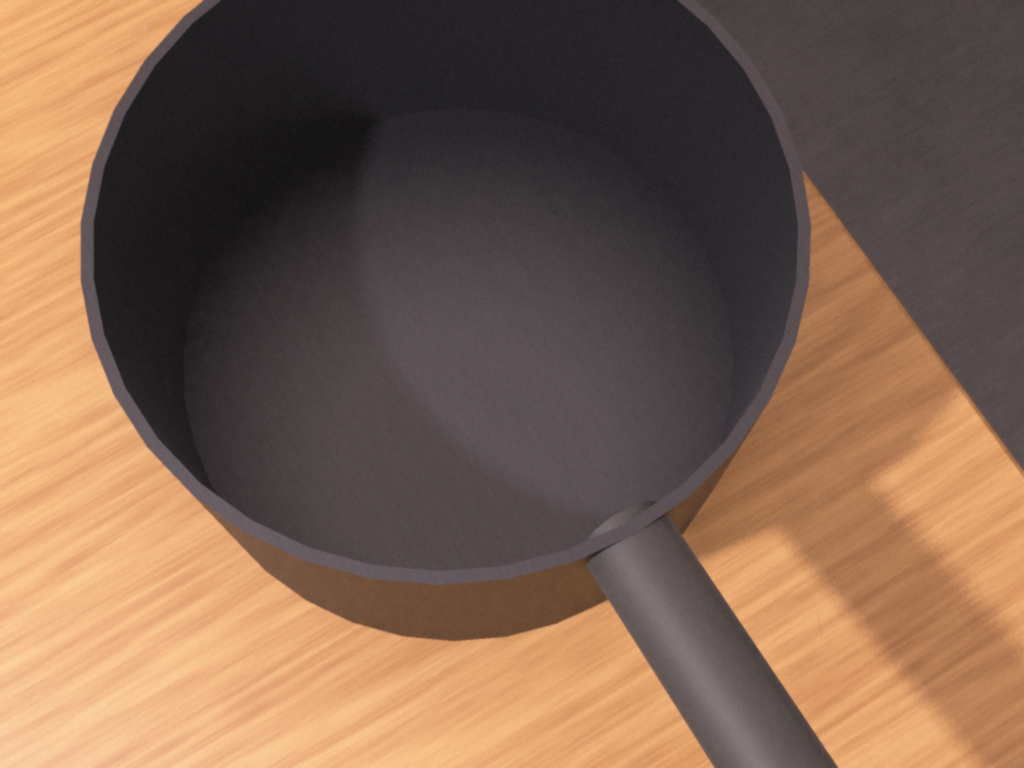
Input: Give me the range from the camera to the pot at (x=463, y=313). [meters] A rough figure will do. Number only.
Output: 0.45
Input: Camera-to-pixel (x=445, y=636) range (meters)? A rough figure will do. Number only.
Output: 0.41
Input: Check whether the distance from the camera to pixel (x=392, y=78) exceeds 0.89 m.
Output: no
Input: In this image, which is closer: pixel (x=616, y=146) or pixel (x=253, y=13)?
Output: pixel (x=253, y=13)
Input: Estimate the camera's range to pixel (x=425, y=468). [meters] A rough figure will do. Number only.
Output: 0.43
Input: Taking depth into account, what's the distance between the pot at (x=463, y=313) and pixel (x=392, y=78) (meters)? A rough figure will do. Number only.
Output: 0.07
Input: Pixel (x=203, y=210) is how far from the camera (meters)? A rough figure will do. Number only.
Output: 0.43
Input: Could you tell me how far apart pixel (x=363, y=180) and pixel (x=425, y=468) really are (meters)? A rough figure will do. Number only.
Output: 0.09
